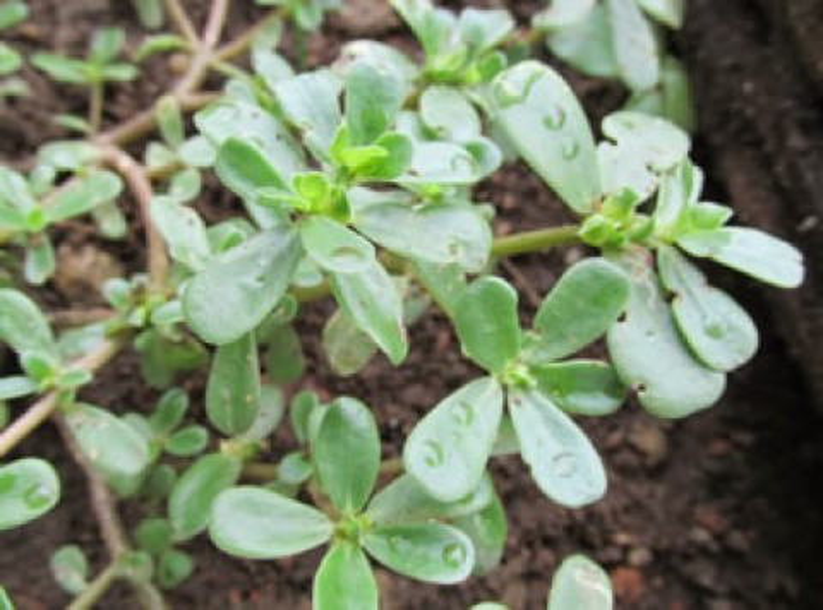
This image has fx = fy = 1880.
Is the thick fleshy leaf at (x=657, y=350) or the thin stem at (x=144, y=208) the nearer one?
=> The thick fleshy leaf
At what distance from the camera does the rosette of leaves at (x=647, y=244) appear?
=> 246 millimeters
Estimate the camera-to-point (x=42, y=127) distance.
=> 319 millimeters
